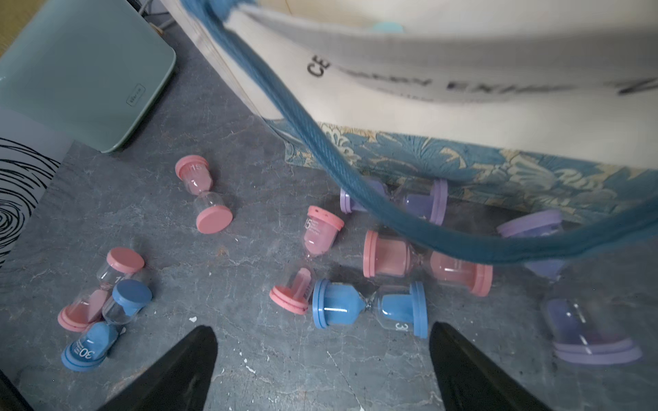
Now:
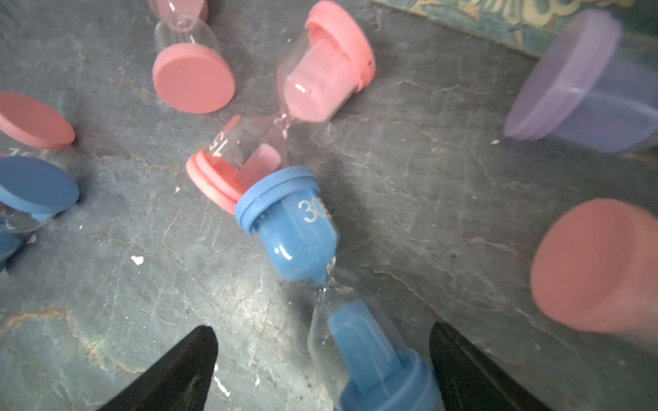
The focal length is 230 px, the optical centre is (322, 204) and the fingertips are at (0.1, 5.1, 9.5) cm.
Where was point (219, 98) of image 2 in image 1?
[225, 223]
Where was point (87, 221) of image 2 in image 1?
[159, 308]
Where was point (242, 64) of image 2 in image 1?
[233, 202]
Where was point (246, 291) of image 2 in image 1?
[254, 314]
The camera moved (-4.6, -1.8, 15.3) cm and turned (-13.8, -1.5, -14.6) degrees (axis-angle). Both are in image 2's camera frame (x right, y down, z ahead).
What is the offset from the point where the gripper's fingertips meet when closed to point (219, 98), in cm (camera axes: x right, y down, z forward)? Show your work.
Same point in image 1: (225, 223)
Lens distortion: small, but non-square pixels can throw off triangulation
Estimated depth ≈ 15.2 cm
Right of the camera ≈ -6.8 cm
Down from the camera ≈ -6.5 cm
From the fingertips = (right, down, depth) - fingertips = (-6.8, -6.5, 15.2) - (0.1, 5.1, 9.5) = (-6.9, -11.6, 5.7) cm
Would the fingertips close on that exact spot? no
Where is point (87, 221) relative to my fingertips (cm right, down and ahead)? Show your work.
Same point in image 1: (159, 308)
Lens distortion: small
Without the rotation = (159, 308) rotated by (13.8, 1.5, 14.6) degrees = (164, 207)
Shift in x = 164 - 87 = 77 px
Pixels from centre = 164 - 322 = -158 px
Depth = (focal length × move right - pixels from centre × move ahead) / shift = (230 × (-4.6) - (-158) × 15.3) / 77 = (-1058 - (-2417.4)) / 77 = 1359.4 / 77 = 17.7 cm
Right of the camera = (x - centre x) × depth / focal length = (87 - 322) × 17.7 / 230 = -18.1 cm
Down from the camera = (y - centre y) × depth / focal length = (221 - 204) × 17.7 / 230 = 1.3 cm
From the fingertips = (right, down, depth) - fingertips = (-18.1, 1.3, 17.7) - (0.1, 5.1, 9.5) = (-18.2, -3.8, 8.2) cm
Would the fingertips close on that exact spot? no
